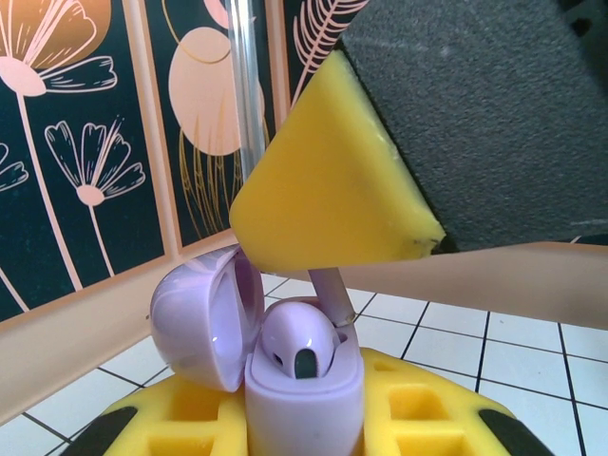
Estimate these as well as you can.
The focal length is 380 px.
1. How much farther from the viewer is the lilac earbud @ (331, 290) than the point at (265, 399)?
About 0.020 m.
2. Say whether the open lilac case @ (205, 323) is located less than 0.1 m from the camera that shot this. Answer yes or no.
Yes.
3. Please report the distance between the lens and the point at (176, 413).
About 0.067 m.
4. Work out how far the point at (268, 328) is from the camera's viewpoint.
About 0.070 m.
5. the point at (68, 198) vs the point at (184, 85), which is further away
The point at (184, 85).
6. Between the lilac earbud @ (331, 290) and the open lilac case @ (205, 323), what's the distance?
About 0.028 m.
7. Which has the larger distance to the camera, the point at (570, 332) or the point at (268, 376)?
The point at (570, 332).
